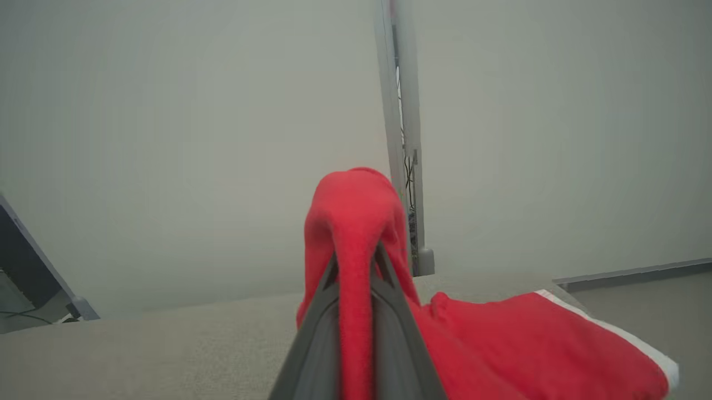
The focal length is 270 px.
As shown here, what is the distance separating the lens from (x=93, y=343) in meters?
0.416

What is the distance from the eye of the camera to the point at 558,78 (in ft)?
1.758

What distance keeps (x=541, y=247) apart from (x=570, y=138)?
28.1cm

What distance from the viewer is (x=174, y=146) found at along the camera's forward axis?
613 millimetres

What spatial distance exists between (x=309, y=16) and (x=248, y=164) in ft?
1.062

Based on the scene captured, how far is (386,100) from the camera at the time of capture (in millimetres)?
569

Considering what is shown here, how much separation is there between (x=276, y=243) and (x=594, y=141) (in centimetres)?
77.9

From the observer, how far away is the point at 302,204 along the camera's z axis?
2.192 ft

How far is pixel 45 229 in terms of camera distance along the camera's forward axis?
2.351 feet

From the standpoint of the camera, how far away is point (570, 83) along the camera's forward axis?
0.538m

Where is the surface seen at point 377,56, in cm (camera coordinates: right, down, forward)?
(4.3, -33.0, 53.4)

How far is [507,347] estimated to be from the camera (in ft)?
0.858

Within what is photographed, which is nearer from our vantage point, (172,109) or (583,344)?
(583,344)

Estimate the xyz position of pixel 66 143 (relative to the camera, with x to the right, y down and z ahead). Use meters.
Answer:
(-0.675, -0.190, 0.610)

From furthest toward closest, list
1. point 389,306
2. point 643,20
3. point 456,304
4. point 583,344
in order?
point 643,20, point 456,304, point 583,344, point 389,306

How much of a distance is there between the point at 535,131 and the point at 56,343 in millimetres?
981

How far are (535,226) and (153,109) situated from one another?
36.65 inches

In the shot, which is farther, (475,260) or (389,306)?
(475,260)

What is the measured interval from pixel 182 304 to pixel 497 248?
91.0 centimetres

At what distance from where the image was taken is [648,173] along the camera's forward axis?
61.3cm

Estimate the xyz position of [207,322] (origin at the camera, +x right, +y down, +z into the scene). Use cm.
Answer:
(-22.9, 15.1, 42.0)

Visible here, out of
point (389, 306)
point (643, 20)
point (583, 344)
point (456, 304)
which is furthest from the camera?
point (643, 20)

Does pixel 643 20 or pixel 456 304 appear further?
pixel 643 20
